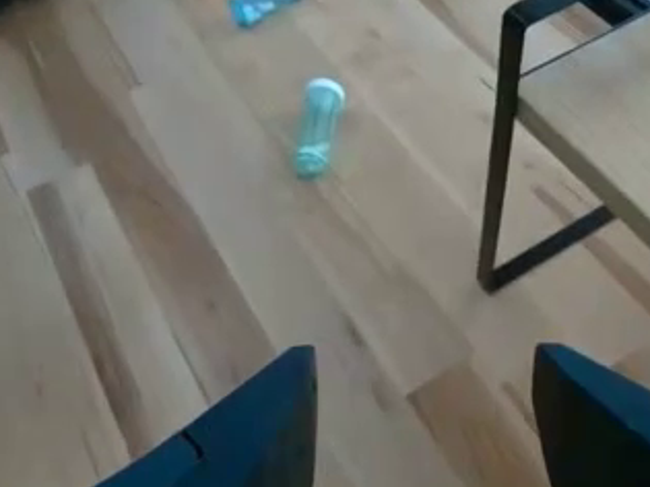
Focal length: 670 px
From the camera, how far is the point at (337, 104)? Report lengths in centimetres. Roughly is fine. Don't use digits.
forty-four centimetres
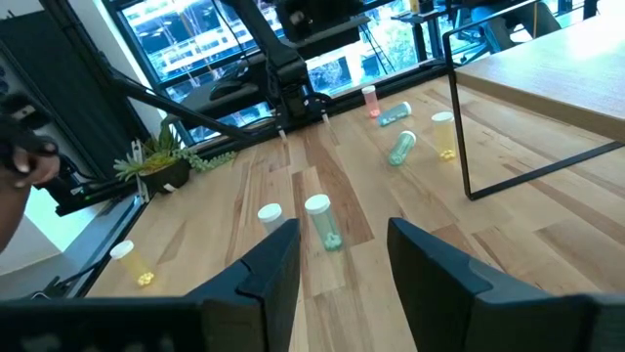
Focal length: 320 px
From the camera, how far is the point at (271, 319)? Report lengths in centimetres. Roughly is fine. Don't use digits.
seven centimetres
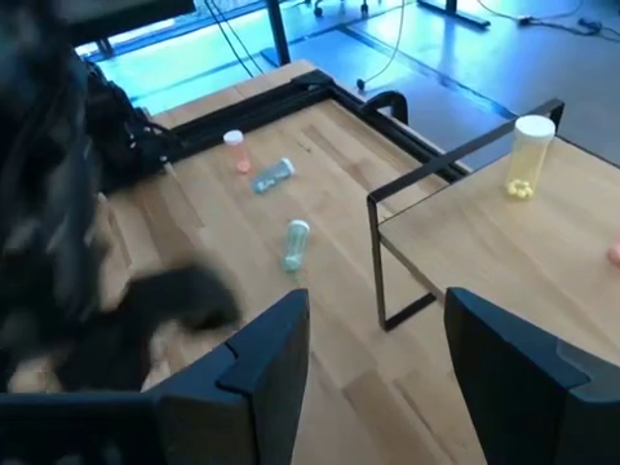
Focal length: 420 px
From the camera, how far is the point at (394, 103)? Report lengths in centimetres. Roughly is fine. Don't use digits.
sixty-eight centimetres
